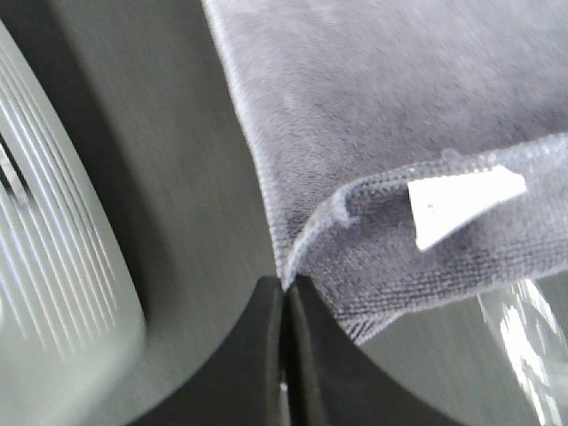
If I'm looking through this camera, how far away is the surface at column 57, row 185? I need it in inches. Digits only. 12
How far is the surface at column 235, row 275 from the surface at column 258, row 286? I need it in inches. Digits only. 10
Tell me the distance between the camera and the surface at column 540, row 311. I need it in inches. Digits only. 13
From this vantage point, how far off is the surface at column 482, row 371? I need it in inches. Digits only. 13
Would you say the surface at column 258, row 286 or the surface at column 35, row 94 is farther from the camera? surface at column 35, row 94
